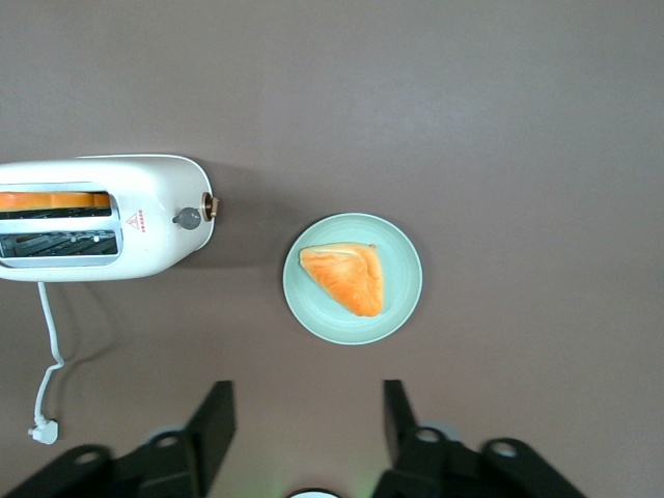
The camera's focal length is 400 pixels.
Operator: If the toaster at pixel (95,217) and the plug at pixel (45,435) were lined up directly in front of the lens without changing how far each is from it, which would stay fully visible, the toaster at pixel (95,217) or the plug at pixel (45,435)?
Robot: the toaster
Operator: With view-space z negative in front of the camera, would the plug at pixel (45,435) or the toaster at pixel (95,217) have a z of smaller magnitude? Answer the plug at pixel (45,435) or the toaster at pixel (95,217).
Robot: the toaster
